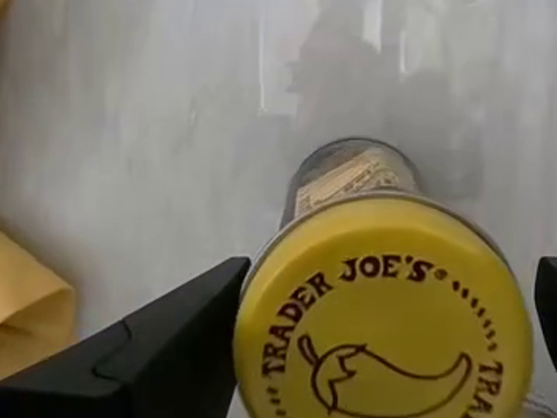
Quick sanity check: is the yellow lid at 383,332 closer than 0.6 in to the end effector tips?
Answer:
No.
